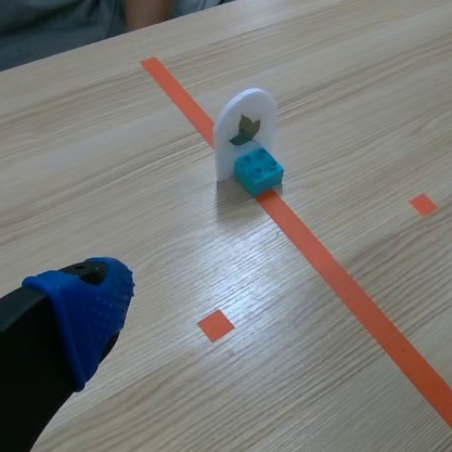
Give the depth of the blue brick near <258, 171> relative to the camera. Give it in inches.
Approximately 14.2 inches.

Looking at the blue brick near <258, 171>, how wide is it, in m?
Around 0.036 metres across.

